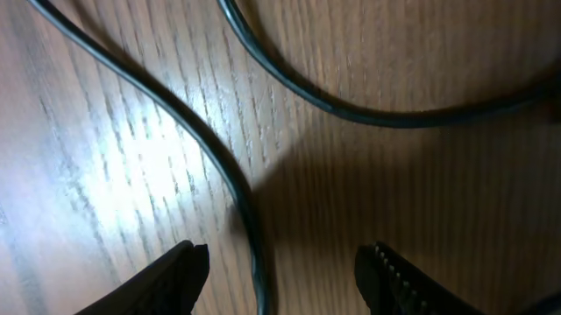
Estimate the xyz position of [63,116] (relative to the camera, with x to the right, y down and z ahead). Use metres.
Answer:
(-0.083, -0.016, 0.106)

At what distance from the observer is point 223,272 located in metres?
0.118

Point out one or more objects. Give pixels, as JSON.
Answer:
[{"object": "loose black cable", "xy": [237, 185]}]

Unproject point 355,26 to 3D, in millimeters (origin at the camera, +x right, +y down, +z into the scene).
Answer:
(23, -41, 89)

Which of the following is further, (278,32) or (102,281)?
(102,281)

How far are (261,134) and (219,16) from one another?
41mm

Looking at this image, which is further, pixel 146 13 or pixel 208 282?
pixel 208 282

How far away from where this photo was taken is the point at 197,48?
0.095 metres

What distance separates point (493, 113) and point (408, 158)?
0.096ft

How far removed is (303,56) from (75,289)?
0.141 meters

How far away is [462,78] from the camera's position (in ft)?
0.293

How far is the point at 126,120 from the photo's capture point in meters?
0.104

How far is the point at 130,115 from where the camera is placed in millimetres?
103

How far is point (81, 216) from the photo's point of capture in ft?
0.384

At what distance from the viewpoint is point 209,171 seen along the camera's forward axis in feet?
0.348

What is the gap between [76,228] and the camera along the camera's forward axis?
11.9 cm

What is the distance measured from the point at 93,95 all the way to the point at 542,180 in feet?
0.525

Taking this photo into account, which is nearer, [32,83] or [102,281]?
[32,83]
